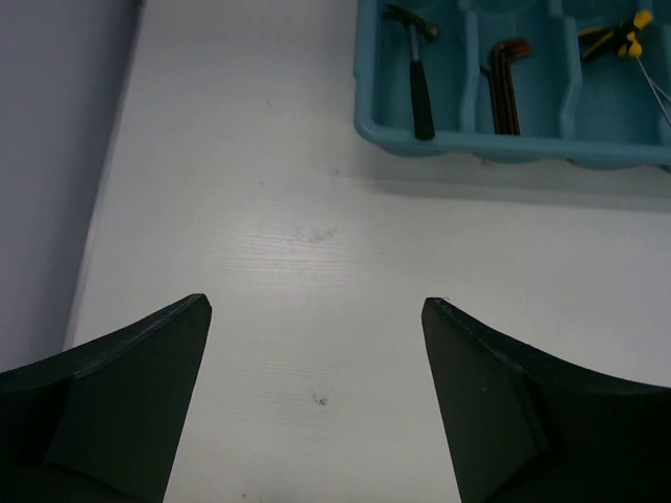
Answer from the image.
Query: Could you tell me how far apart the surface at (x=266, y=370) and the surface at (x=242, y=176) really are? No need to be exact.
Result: Close to 24 cm.
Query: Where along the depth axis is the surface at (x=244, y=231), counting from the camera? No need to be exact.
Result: The surface at (x=244, y=231) sits about 49 cm away.
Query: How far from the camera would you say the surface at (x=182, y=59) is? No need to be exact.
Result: The camera is 56 cm from the surface at (x=182, y=59).
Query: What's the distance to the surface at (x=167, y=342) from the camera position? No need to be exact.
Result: Somewhere near 11 cm.
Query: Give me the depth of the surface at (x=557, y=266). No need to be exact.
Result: Depth: 49 cm.
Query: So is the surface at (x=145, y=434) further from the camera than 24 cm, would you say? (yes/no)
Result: no
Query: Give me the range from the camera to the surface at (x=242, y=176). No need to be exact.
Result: 51 cm or so.
